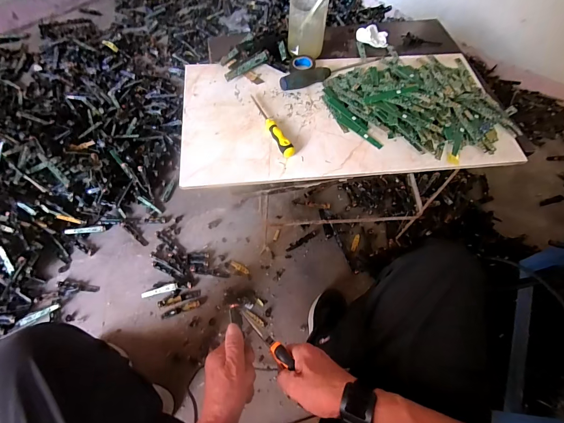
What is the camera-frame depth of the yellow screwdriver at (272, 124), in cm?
54.5
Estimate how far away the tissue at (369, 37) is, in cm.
69.5
